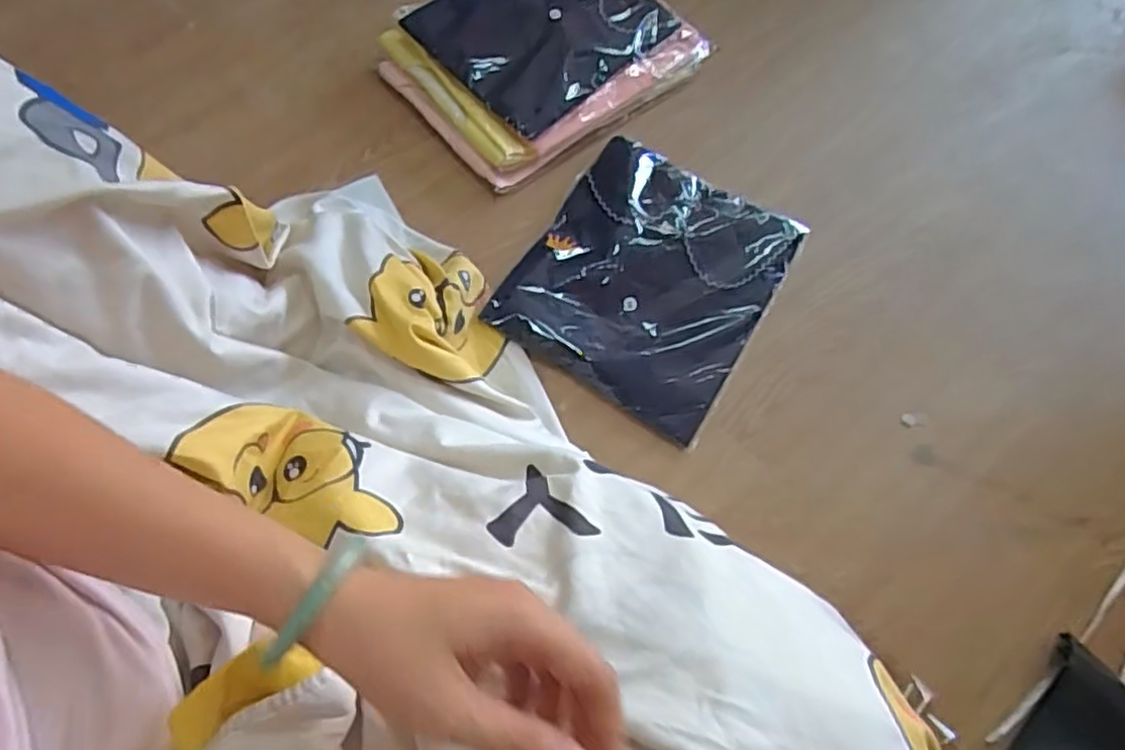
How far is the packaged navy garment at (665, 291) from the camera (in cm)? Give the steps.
Edge pixels: (700, 179), (582, 384)
True size ≈ 22.9 cm
Apparent size = √((700 − 582)² + (384 − 179)²) = 237 px
Focal length ≈ 710 px
Depth = focal length × true size ÷ apparent size = 710 × 22.9 ÷ 237 = 68.6 cm
